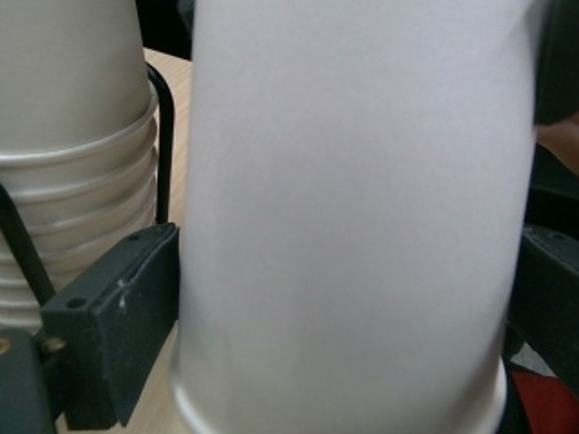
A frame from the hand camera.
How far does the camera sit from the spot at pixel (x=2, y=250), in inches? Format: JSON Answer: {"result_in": 5.4}
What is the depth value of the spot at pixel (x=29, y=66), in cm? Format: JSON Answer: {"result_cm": 10.7}
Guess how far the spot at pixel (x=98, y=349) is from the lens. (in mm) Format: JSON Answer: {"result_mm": 63}
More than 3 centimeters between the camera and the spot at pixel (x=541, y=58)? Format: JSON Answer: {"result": true}
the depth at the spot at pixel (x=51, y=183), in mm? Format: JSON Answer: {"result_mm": 126}
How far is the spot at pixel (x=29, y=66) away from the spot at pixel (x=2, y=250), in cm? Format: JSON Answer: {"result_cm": 6.7}
